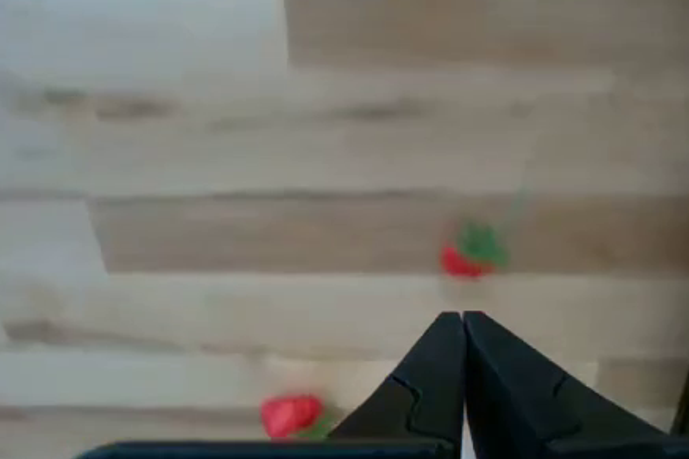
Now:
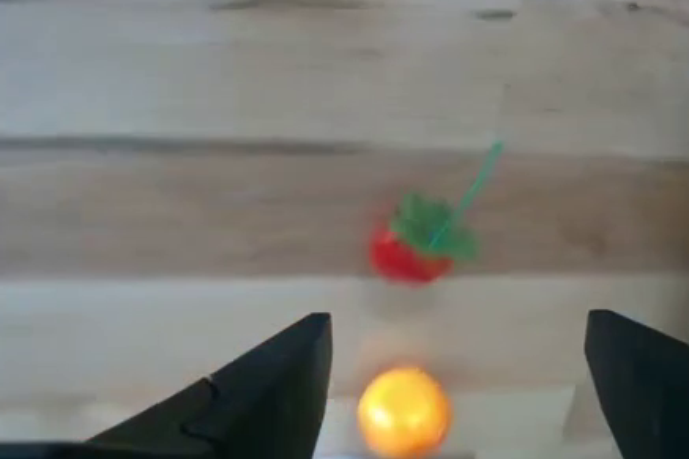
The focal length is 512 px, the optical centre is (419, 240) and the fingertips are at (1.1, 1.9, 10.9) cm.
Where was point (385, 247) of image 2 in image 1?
[449, 256]
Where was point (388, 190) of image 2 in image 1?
[451, 219]
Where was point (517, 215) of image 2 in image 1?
[542, 234]
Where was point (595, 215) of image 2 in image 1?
[602, 234]
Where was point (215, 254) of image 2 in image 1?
[344, 260]
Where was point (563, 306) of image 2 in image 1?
[584, 298]
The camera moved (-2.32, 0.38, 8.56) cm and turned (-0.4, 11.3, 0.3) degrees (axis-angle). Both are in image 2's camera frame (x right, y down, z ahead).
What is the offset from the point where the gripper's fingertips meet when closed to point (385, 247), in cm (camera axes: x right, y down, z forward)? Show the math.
In image 1: (449, 256)
Lens distortion: small
Without the rotation = (449, 256) rotated by (0.4, -11.3, -0.3) degrees = (348, 253)
Disparity in x = 348 - 385 = -37 px
Pixels from centre = 348 - 419 = -71 px
Depth = (focal length * move right - pixels from centre * move ahead) / disparity = (512 * (-2.32) - (-71) * 8.56) / (-37) = (-1187.84 - (-607.76)) / (-37) = -580.08 / (-37) = 15.7 cm
Right of the camera = (x - centre x) * depth / focal length = (385 - 419) * 15.7 / 512 = -1.0 cm
Down from the camera = (y - centre y) * depth / focal length = (247 - 240) * 15.7 / 512 = 0.2 cm
From the fingertips = (right, down, depth) - fingertips = (-1.0, 0.2, 15.7) - (1.1, 1.9, 10.9) = (-2.1, -1.7, 4.8) cm
If I closed now, would that point be between the fingertips? no
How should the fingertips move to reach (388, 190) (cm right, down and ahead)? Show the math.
In image 1: (451, 219)
Lens distortion: small
Without the rotation = (451, 219) rotated by (0.4, -11.3, -0.3) degrees = (349, 215)
Disparity in x = 349 - 388 = -39 px
Pixels from centre = 349 - 419 = -70 px
Depth = (focal length * move right - pixels from centre * move ahead) / disparity = (512 * (-2.32) - (-70) * 8.56) / (-39) = (-1187.84 - (-599.2)) / (-39) = -588.64 / (-39) = 15.1 cm
Right of the camera = (x - centre x) * depth / focal length = (388 - 419) * 15.1 / 512 = -0.9 cm
Down from the camera = (y - centre y) * depth / focal length = (190 - 240) * 15.1 / 512 = -1.5 cm
From the fingertips = (right, down, depth) - fingertips = (-0.9, -1.5, 15.1) - (1.1, 1.9, 10.9) = (-2.0, -3.4, 4.2) cm
If I closed now, would that point be between the fingertips? no
